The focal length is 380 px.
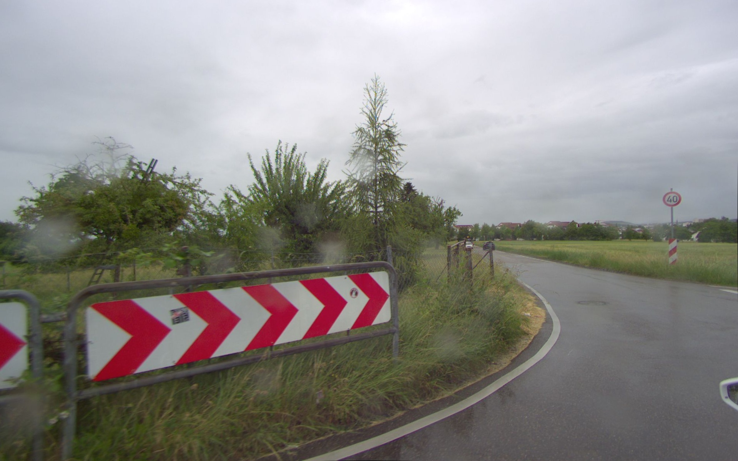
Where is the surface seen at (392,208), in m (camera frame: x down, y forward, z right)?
(-0.69, 11.02, 0.60)

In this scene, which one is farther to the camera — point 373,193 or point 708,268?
point 708,268

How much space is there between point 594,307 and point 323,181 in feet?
47.2

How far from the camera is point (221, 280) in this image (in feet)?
9.91

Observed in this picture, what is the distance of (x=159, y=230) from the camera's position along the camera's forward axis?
10.5 meters

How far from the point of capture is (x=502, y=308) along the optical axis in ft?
20.9

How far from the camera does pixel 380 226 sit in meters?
10.9

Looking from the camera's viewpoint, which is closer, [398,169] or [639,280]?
[398,169]

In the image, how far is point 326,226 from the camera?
18.3 m

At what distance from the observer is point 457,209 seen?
6039 cm

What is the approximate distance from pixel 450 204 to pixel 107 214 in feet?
176

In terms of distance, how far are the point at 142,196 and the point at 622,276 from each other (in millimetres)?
18296

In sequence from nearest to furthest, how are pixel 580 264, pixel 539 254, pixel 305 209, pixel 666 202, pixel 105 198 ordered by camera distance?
pixel 105 198 < pixel 666 202 < pixel 305 209 < pixel 580 264 < pixel 539 254

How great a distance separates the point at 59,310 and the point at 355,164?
8.61 m

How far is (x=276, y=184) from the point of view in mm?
20325

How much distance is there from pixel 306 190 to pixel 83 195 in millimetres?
10212

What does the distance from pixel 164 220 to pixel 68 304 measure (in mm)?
3234

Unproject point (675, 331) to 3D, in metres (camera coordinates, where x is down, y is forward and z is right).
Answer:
(3.76, 15.02, 12.05)

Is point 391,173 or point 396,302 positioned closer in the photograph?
point 396,302

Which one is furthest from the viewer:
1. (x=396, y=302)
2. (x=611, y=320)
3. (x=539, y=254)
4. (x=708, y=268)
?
(x=539, y=254)

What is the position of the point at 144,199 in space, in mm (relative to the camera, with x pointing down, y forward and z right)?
(-868, 10296, -6179)

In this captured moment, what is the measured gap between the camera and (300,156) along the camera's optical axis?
777 inches

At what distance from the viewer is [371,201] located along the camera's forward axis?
11.0 meters
